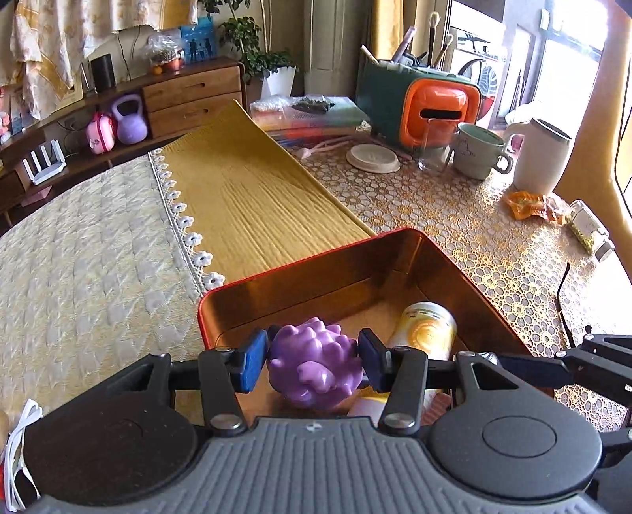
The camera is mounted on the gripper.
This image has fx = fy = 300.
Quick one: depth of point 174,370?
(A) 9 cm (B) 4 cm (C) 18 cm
A

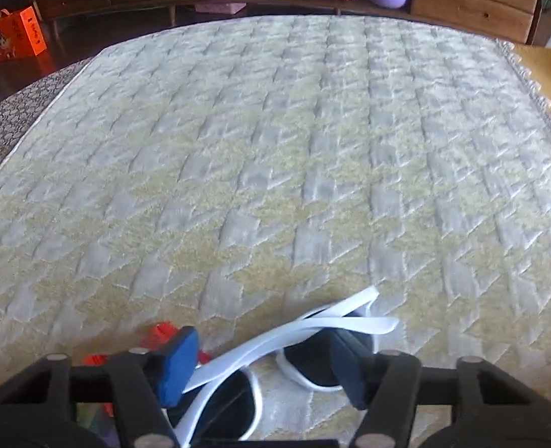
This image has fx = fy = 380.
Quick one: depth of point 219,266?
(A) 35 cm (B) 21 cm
B

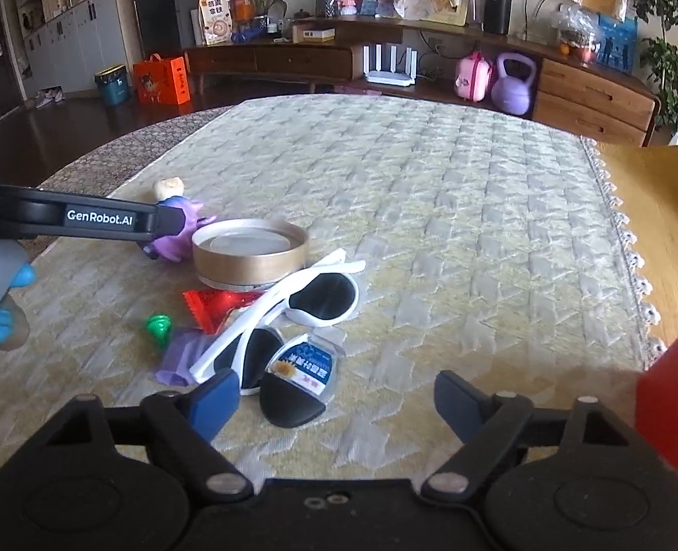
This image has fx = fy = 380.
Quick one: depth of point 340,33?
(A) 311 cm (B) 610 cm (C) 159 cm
C

